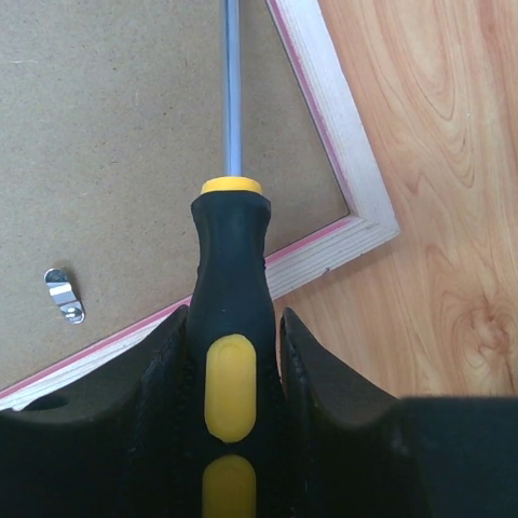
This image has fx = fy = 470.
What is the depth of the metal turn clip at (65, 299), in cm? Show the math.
True size ≈ 2.3 cm
Endpoints: (51, 269), (77, 323)
Size in pixels = √((77 - 51)² + (323 - 269)²) = 60 px
Distance = focal length · true size / size in pixels = 470 · 2.3 / 60 = 18.0 cm
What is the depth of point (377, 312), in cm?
21.2
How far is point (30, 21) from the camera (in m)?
0.150
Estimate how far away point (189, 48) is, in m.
0.162
